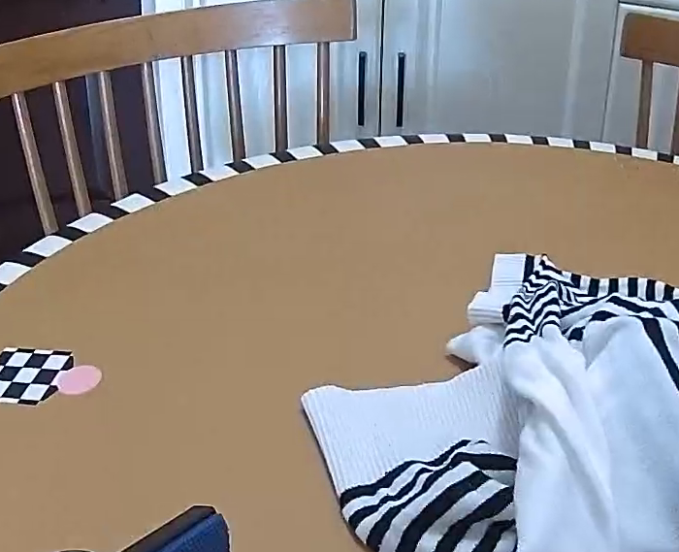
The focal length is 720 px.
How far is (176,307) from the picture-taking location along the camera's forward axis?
0.456m

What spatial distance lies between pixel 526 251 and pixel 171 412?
0.285m

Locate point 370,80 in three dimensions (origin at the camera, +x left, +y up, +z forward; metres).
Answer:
(-0.052, 0.383, 1.383)

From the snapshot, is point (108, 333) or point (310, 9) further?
point (310, 9)

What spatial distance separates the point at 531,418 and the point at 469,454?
45 mm

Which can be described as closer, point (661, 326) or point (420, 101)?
point (661, 326)

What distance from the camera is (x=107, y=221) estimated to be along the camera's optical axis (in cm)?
57.8

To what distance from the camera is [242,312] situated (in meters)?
0.450

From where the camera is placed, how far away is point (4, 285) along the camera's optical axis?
496mm

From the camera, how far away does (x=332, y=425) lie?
343mm

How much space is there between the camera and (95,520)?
298 mm

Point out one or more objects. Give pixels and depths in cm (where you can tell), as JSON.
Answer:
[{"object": "crumpled striped sweater", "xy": [611, 433], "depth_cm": 24.7}, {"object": "checkered marker", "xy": [24, 377], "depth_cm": 39.4}, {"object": "round table", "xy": [262, 287]}]

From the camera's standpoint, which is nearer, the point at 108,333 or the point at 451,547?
the point at 451,547

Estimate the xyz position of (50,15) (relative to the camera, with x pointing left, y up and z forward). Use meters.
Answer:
(0.905, 0.795, 1.991)

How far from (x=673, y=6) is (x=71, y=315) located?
1.315 meters

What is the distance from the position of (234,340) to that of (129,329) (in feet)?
0.228

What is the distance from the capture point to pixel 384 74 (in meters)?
1.377

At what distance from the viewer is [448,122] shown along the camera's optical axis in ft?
4.634
